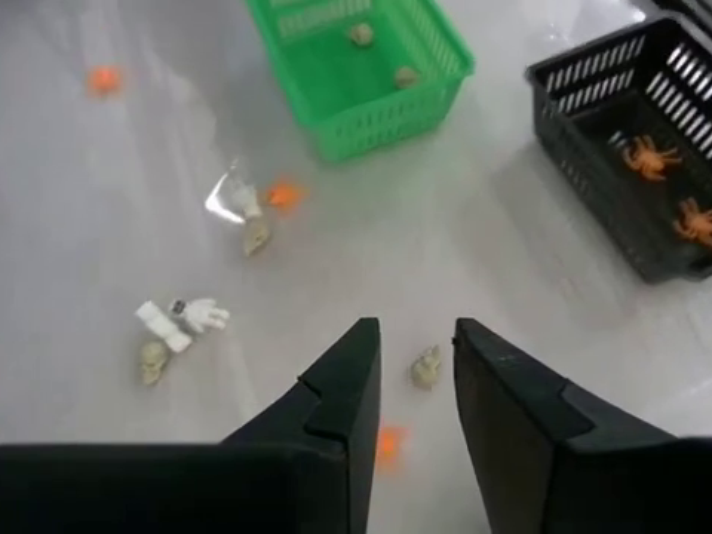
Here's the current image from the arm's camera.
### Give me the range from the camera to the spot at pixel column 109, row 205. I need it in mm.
The estimated depth of the spot at pixel column 109, row 205 from the camera is 336 mm.

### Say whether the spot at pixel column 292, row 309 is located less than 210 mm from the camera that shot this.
no

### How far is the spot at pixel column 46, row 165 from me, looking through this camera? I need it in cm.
Relative to the camera, the spot at pixel column 46, row 165 sits at a depth of 35.6 cm.

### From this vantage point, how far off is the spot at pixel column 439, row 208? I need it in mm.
The spot at pixel column 439, row 208 lies at roughly 311 mm from the camera.

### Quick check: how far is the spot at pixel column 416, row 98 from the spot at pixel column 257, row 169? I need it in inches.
The estimated distance from the spot at pixel column 257, row 169 to the spot at pixel column 416, row 98 is 4.7 in.

